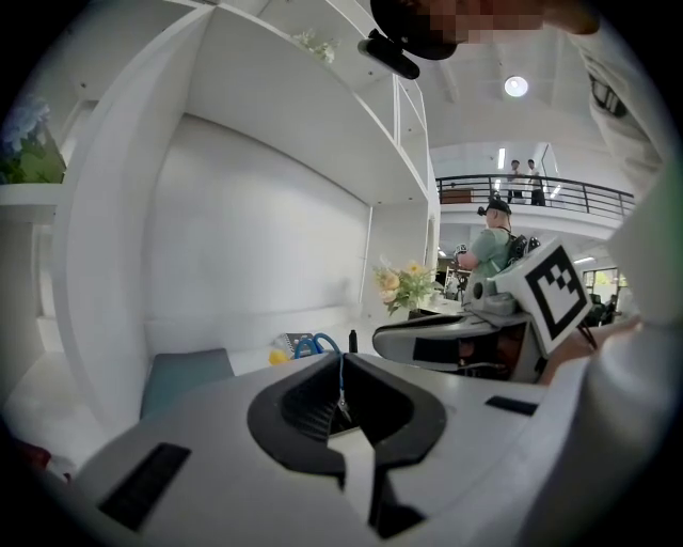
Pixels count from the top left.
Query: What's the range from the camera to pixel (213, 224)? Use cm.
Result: 28.2 centimeters.
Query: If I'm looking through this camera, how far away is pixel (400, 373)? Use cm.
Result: 7.3 centimeters.
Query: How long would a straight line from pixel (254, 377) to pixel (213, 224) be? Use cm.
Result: 34.7 centimeters.
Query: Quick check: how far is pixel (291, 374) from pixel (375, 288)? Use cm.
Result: 60.6 centimeters.
